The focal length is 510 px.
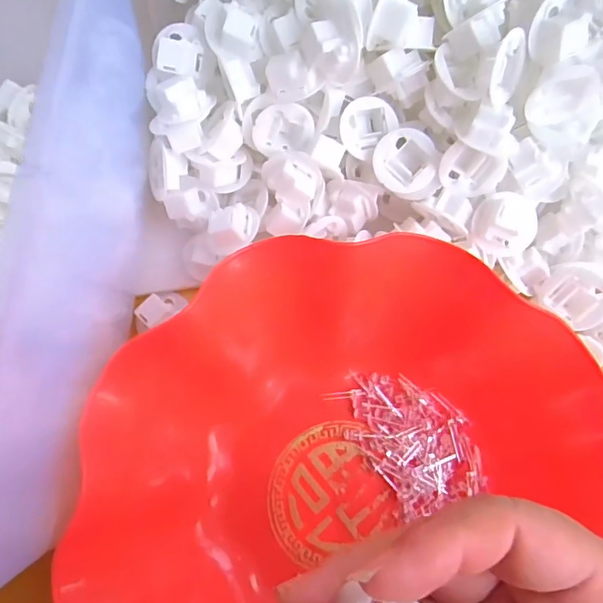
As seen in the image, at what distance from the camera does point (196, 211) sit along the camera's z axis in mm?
285

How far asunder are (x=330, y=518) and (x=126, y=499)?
10.2 cm

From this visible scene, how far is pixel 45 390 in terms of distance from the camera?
19.9 cm

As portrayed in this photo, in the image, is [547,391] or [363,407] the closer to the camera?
[547,391]

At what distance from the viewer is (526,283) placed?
0.903 ft

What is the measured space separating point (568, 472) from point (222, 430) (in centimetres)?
16.0

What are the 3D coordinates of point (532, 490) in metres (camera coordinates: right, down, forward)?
(0.109, 0.089, 0.239)

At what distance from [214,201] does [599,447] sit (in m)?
0.226

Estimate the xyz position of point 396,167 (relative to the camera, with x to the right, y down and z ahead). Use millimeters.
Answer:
(51, -72, 272)

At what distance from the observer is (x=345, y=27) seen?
0.238m

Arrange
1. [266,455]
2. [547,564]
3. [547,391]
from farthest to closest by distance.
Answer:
[266,455] → [547,391] → [547,564]

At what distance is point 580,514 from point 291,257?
171 millimetres

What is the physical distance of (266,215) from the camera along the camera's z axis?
28.7 cm

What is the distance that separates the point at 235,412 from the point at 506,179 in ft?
0.607

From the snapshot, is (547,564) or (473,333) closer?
(547,564)

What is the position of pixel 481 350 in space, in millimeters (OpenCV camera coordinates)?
(87, 24, 245)

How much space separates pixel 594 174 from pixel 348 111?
0.128m

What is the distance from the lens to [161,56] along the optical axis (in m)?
0.265

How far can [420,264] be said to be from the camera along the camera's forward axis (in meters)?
0.224

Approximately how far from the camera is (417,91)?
267 millimetres

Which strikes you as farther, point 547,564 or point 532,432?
point 532,432

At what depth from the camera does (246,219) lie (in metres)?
0.278

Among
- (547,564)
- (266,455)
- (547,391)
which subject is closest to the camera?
(547,564)
